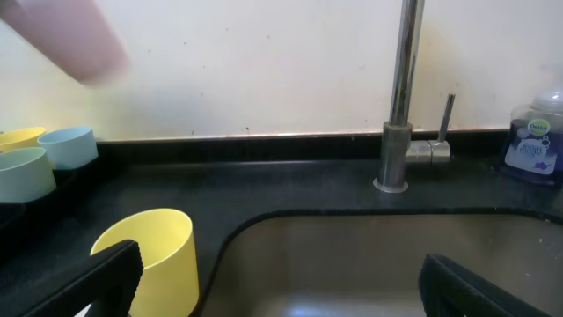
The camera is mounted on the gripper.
If a sheet slid horizontally across the camera's lens and covered the faucet at 403,151 before the yellow cup at 159,228, which side did it come in from, right or left?
=> Right.
Which of the faucet at 403,151 or the yellow cup at 159,228 could be slid left, as the camera sees it, without getting any closer to the other?
=> The yellow cup.
